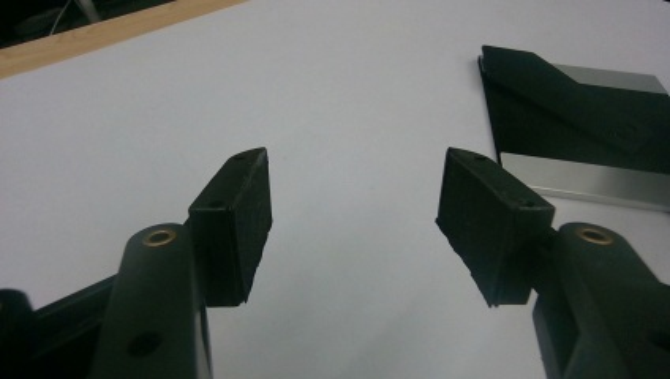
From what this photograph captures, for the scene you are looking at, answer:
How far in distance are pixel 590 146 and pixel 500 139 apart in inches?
2.69

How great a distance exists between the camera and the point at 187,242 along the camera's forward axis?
0.072 m

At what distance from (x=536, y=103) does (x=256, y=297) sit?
0.875 feet

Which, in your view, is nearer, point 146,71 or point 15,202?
point 15,202

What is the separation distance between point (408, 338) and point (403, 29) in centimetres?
32.1

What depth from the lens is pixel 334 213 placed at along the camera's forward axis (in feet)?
0.692

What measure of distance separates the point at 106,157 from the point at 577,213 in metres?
0.315

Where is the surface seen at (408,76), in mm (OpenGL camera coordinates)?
(66, 102, -310)

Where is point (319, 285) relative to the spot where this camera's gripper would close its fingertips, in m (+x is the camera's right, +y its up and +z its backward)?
(-0.013, -0.055, -0.074)

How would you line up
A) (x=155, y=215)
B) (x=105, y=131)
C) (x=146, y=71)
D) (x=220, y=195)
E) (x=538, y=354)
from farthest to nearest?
(x=146, y=71) > (x=105, y=131) > (x=155, y=215) > (x=538, y=354) > (x=220, y=195)

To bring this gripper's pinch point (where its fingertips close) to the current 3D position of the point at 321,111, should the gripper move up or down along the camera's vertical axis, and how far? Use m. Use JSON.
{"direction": "up", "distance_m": 0.058}

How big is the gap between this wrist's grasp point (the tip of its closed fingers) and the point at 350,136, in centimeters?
15.3

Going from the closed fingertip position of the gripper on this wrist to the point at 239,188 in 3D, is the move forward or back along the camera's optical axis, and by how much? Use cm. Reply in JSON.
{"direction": "back", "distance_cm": 2.4}

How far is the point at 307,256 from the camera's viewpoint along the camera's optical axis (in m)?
0.192

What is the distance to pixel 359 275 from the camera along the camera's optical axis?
0.610 feet

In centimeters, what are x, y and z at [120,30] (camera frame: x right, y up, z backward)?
(-21.5, 16.0, -34.1)

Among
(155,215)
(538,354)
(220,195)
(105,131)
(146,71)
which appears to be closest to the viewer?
(220,195)

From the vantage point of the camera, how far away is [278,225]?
0.204 m

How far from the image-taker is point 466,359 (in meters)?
0.161

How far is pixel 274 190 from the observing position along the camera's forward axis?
221 millimetres

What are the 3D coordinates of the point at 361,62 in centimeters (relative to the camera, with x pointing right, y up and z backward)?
(2.4, 12.0, -32.2)

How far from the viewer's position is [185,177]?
0.224 m

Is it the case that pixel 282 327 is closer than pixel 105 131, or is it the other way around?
pixel 282 327

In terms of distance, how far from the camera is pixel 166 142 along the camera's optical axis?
244mm

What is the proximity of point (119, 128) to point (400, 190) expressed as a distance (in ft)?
0.684

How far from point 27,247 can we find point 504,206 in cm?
23.6
